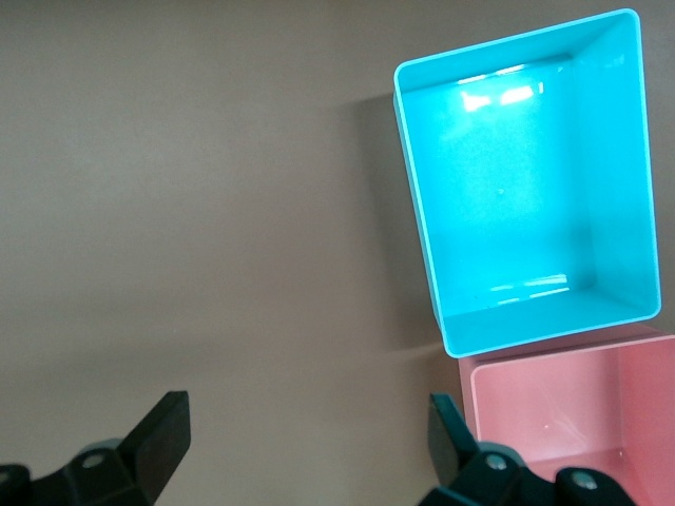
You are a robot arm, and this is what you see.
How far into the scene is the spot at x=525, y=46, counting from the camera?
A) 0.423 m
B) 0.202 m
A) 0.423 m
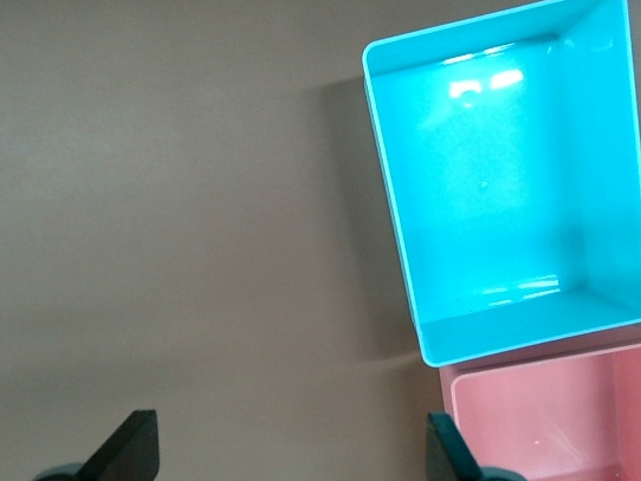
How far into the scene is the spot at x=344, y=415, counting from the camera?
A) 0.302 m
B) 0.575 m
B) 0.575 m
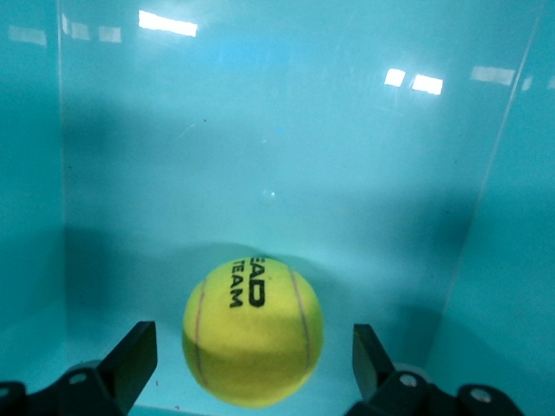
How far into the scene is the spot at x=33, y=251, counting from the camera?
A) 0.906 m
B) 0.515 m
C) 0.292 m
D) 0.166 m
D) 0.166 m
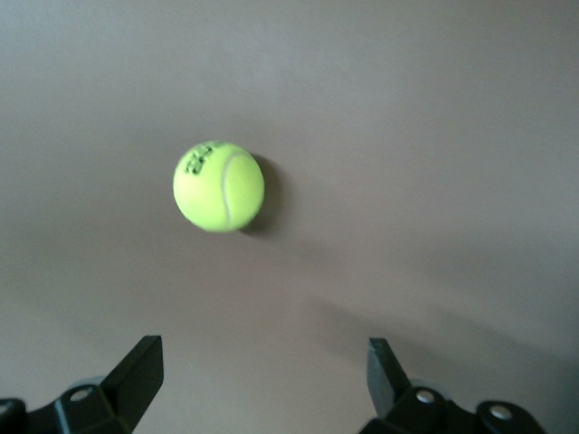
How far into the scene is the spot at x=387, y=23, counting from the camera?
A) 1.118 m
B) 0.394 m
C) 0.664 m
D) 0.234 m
D) 0.234 m
